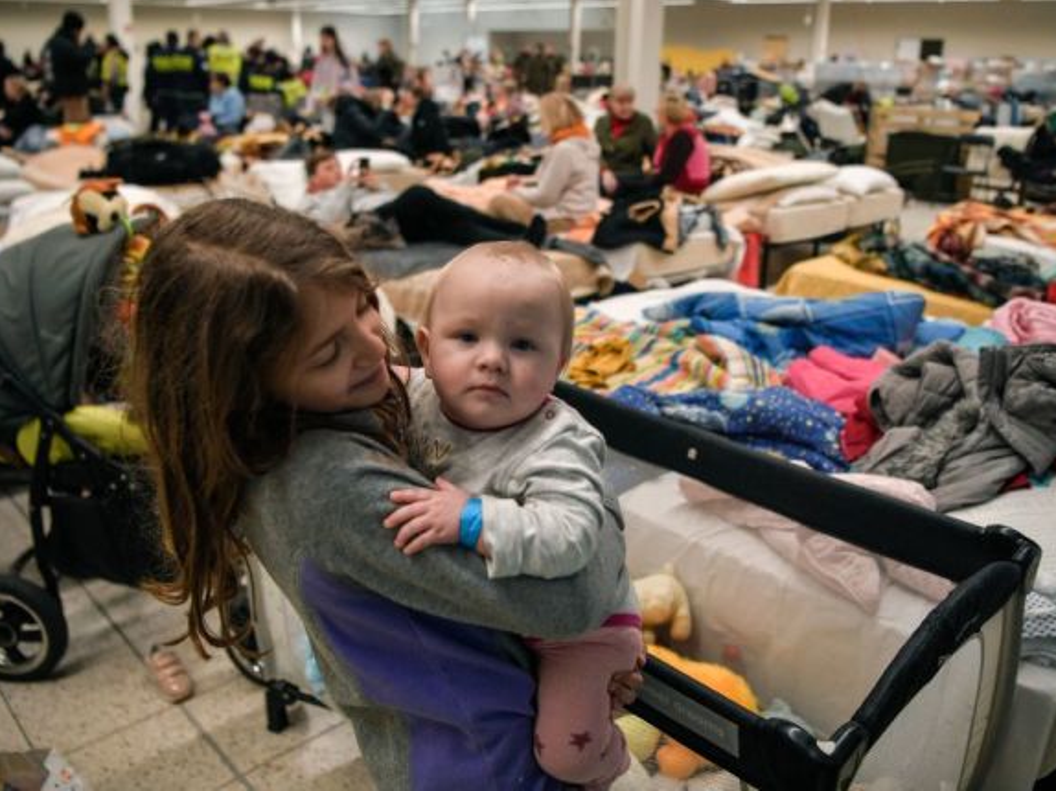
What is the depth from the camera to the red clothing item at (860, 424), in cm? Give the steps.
Opposite edges: (865, 393), (849, 463)
Real size parallel to the image plane: about 19.7 cm
Apparent size = sqrt((865 - 849)^2 + (463 - 393)^2) = 72 px
Focal length: about 880 px
Distance = focal length * real size / apparent size = 880 * 19.7 / 72 = 240.8 cm
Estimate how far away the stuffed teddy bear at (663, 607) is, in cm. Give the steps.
Opposite edges: (666, 564), (685, 641)
Real size parallel to the image plane: about 17.0 cm
Apparent size = sqrt((685 - 666)^2 + (641 - 564)^2) = 79 px
Distance = focal length * real size / apparent size = 880 * 17.0 / 79 = 189.4 cm
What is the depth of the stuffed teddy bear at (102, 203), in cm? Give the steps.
Opposite edges: (69, 206), (128, 206)
Real size parallel to the image plane: about 17.0 cm
Apparent size = 128 - 69 = 59 px
Distance = focal length * real size / apparent size = 880 * 17.0 / 59 = 253.6 cm
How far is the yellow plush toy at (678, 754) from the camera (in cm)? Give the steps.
Opposite edges: (673, 650), (673, 779)
Real size parallel to the image plane: about 25.5 cm
Apparent size = 779 - 650 = 129 px
Distance = focal length * real size / apparent size = 880 * 25.5 / 129 = 174.0 cm
